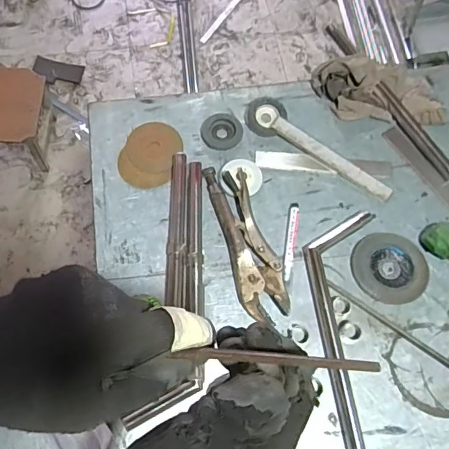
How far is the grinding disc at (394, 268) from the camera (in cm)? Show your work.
Edge pixels: (350, 268), (429, 268)
Actual size across the view ≈ 10.3 cm
Size in pixels = 429 − 350 = 79 px
Focal length ≈ 440 px
Distance = focal length × actual size / size in pixels = 440 × 10.3 / 79 = 57.4 cm
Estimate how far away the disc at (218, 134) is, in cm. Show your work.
Edge pixels: (200, 131), (243, 131)
Actual size across the view ≈ 6.4 cm
Size in pixels = 243 − 200 = 43 px
Distance = focal length × actual size / size in pixels = 440 × 6.4 / 43 = 65.5 cm
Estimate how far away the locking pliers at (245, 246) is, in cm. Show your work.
Edge pixels: (227, 172), (271, 325)
Actual size across the view ≈ 21.2 cm
Size in pixels = √((271 − 227)² + (325 − 172)²) = 159 px
Distance = focal length × actual size / size in pixels = 440 × 21.2 / 159 = 58.7 cm
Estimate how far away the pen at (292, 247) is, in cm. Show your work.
Edge pixels: (295, 202), (286, 282)
Actual size across the view ≈ 10.8 cm
Size in pixels = √((295 − 286)² + (282 − 202)²) = 81 px
Distance = focal length × actual size / size in pixels = 440 × 10.8 / 81 = 58.7 cm
